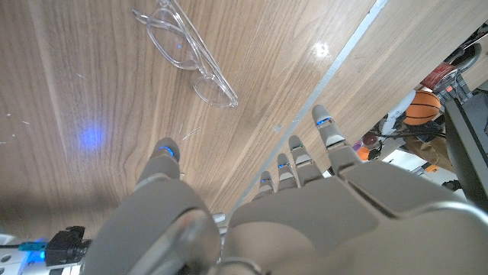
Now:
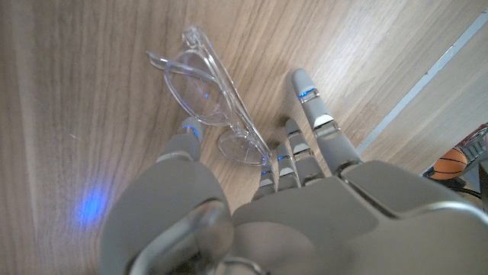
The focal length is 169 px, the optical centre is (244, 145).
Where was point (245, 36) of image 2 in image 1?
out of view
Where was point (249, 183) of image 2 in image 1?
[224, 119]
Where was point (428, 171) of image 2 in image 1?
[399, 116]
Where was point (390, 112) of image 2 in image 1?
[340, 52]
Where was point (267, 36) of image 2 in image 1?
out of view
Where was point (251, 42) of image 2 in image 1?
out of view
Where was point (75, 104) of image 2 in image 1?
[77, 48]
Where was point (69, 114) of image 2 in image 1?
[73, 57]
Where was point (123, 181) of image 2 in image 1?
[122, 115]
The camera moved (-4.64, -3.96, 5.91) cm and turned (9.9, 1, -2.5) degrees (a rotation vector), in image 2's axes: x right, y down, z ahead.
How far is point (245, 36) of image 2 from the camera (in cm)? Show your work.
In image 1: out of view, so can't triangulate
Estimated depth ≈ 13.1 cm
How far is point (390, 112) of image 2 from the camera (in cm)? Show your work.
In image 1: (340, 52)
Lens distortion: small, but non-square pixels can throw off triangulation
Estimated depth ≈ 23.3 cm
